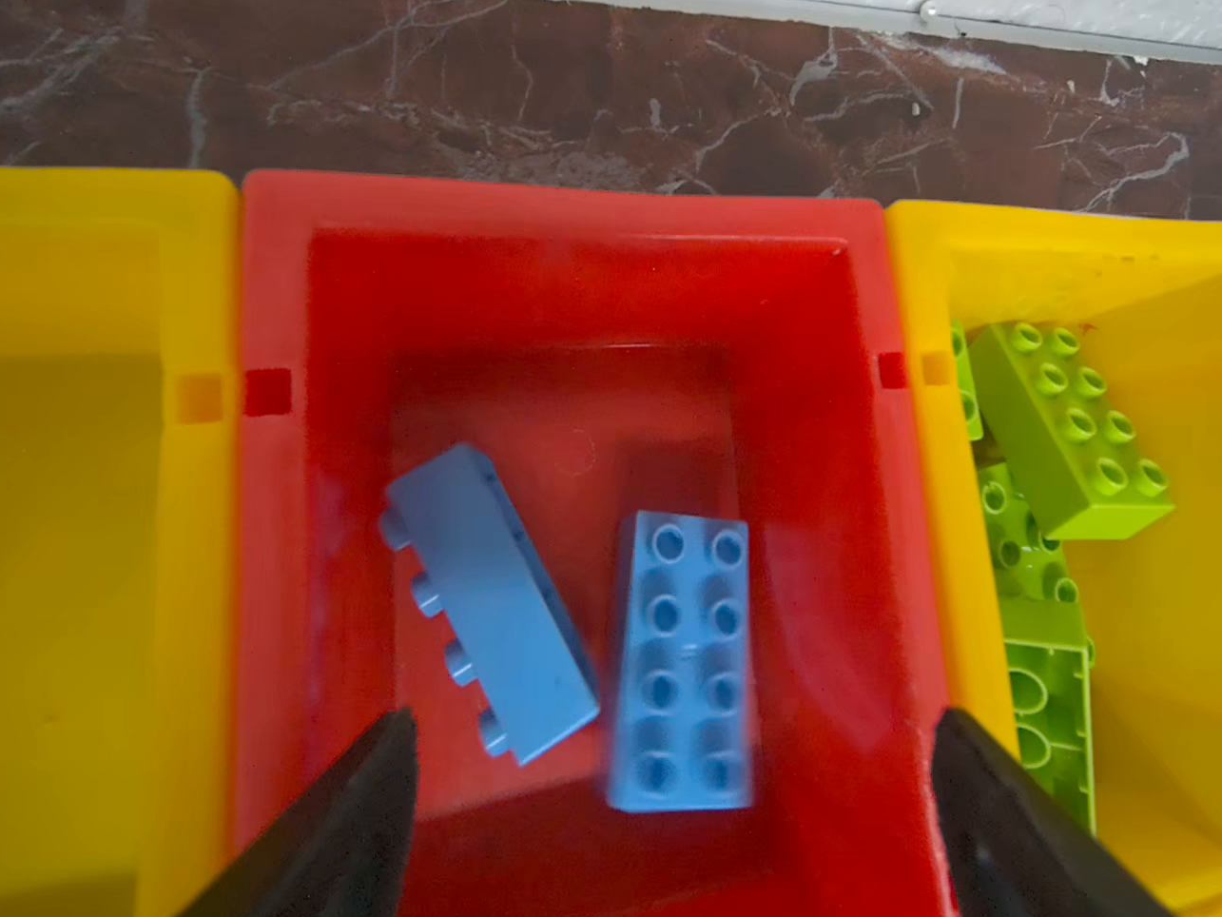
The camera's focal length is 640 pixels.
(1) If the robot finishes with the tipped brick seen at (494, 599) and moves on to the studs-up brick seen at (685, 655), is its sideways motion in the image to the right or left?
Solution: Right
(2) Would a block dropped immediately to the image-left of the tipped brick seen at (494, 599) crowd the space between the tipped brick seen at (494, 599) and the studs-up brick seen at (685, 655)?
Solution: No
